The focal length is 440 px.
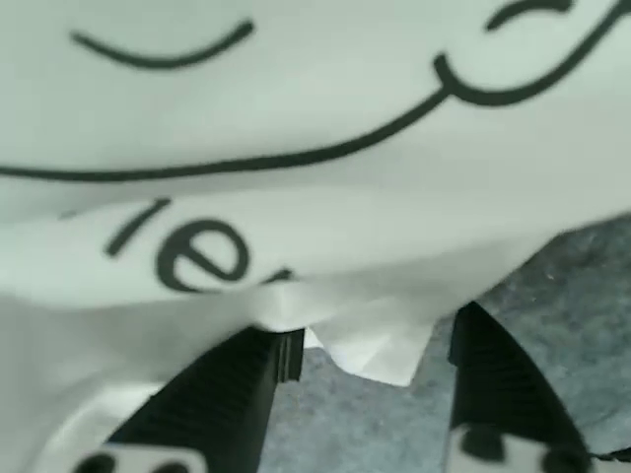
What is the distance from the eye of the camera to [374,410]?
0.475ft

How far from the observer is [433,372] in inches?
5.47

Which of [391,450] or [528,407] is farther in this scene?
[391,450]

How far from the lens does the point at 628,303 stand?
0.137 meters

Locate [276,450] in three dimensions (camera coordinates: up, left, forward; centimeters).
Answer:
(-7.1, 1.2, 14.8)

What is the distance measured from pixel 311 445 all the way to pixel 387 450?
0.101 ft

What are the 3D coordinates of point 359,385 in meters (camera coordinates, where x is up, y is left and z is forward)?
(-0.045, -0.014, 0.135)

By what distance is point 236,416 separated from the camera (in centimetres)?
9.0

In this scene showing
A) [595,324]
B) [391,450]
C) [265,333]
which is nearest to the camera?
[265,333]

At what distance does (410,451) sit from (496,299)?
0.076 meters

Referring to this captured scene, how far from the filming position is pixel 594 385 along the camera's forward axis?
0.164 meters

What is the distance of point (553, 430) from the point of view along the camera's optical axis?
0.270 ft

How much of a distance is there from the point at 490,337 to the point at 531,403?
23 mm

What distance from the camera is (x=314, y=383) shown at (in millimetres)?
131

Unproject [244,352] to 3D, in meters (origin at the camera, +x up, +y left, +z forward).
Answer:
(-0.027, 0.017, 0.106)

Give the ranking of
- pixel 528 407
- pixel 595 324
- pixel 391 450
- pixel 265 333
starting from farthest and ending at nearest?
1. pixel 391 450
2. pixel 595 324
3. pixel 265 333
4. pixel 528 407

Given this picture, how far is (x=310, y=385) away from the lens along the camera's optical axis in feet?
0.430

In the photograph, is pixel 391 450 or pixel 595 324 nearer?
pixel 595 324

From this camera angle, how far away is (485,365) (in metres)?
0.101

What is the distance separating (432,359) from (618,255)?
0.059 meters

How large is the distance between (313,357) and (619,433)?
16.2cm

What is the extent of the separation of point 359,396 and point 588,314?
0.074m

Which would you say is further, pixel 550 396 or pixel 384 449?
pixel 384 449
